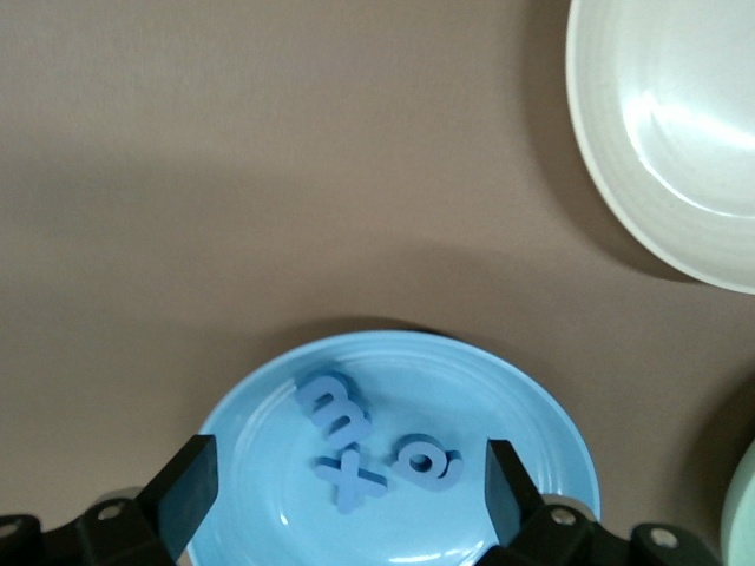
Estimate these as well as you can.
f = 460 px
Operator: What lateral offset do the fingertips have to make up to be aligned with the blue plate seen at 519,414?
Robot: 7.6 cm to the right
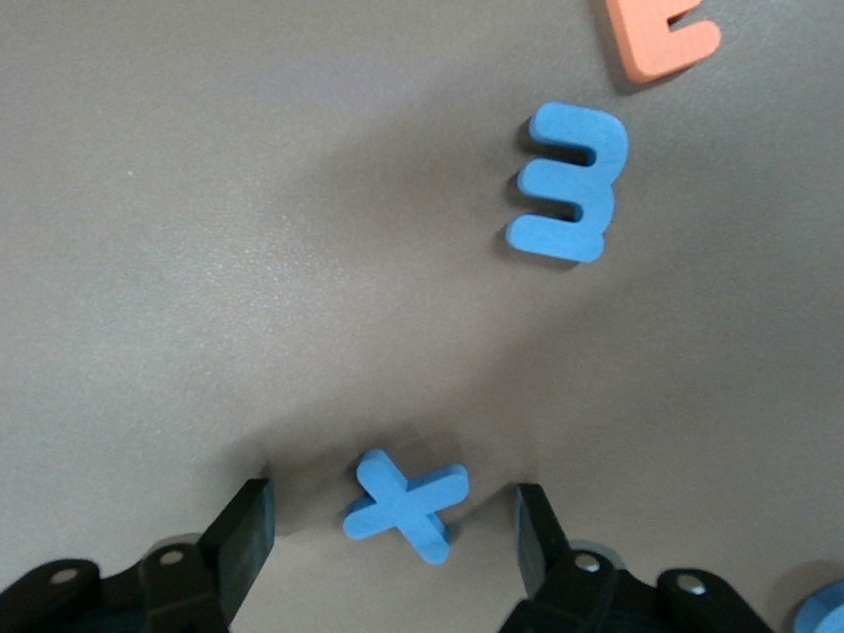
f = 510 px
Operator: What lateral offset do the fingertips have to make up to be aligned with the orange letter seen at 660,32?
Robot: 6.6 cm to the right
